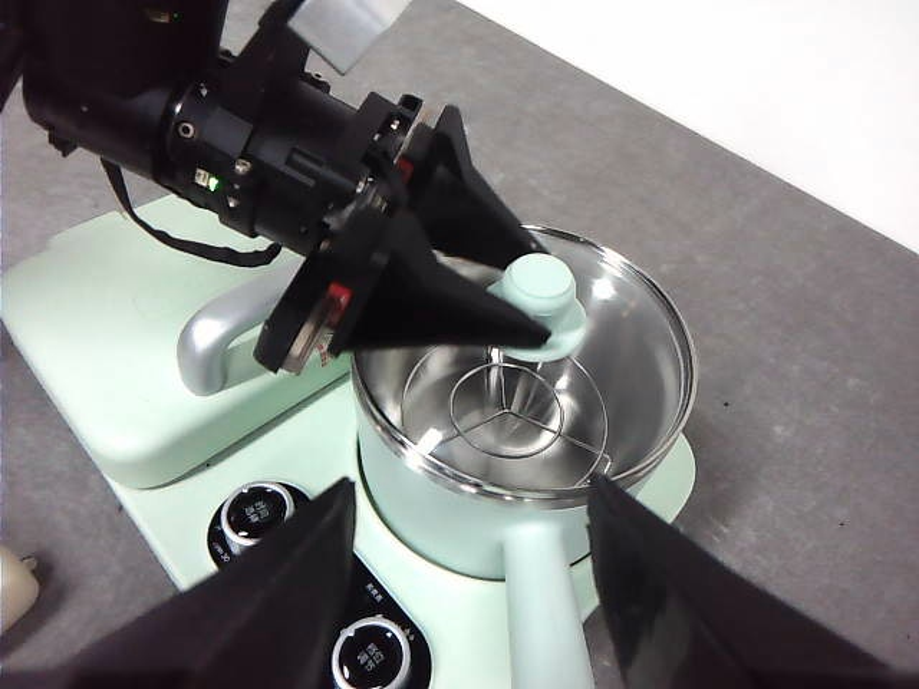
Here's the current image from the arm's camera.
How far should the end effector advance along its axis to be level with the knob at (544, 286)?
A. 2 inches
B. 3 inches
C. 6 inches
D. 4 inches
C

For the next grasp on the knob at (544, 286), shift left or shift right?
A. left
B. right
B

